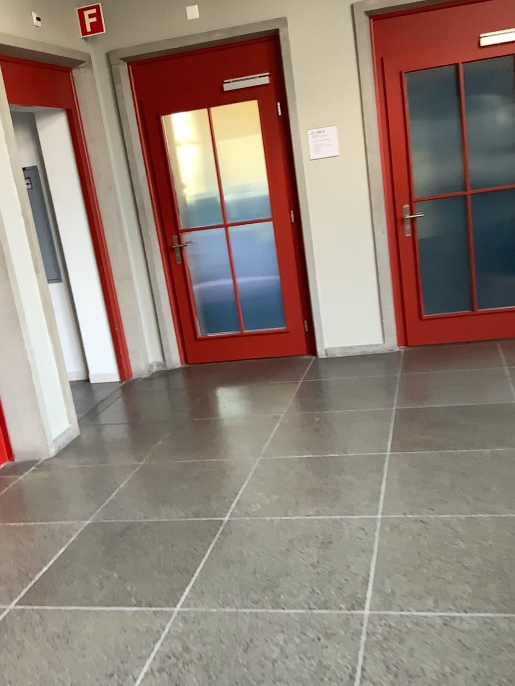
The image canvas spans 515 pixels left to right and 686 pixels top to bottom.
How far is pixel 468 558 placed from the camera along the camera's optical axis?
2.70 m

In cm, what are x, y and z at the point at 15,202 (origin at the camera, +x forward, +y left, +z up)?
(430, 141, 82)

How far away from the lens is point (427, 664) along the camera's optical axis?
2.18 m

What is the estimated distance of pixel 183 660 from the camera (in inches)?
92.3

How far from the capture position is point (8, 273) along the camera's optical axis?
4.21 metres

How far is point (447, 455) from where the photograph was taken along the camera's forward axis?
3629 mm

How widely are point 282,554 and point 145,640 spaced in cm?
67

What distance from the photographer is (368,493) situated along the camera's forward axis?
3348 mm

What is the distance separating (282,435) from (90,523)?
1274mm

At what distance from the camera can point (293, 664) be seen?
2.26 metres

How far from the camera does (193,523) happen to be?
329cm

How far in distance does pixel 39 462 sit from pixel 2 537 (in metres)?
0.93

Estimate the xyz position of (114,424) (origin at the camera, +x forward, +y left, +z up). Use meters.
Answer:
(4.79, 0.94, -0.54)

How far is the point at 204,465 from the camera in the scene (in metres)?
3.94

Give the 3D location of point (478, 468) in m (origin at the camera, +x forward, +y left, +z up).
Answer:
(3.43, -1.04, -0.59)
